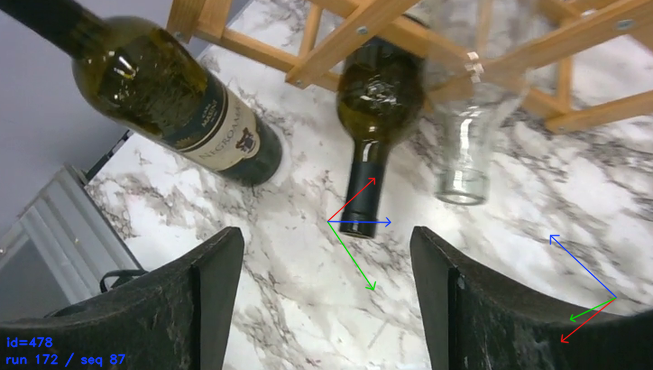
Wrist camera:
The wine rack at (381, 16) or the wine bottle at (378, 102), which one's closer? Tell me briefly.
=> That's the wine rack.
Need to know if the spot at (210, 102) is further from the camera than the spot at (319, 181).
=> No
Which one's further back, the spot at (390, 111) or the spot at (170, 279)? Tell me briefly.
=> The spot at (390, 111) sits farther back.
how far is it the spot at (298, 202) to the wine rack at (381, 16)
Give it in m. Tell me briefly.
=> approx 0.219 m
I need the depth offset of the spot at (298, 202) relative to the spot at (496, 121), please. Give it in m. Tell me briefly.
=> The spot at (298, 202) is 0.181 m farther back.
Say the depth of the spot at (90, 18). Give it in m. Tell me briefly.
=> Looks like 0.237 m.
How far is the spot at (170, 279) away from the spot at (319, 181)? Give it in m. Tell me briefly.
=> Approximately 0.320 m.
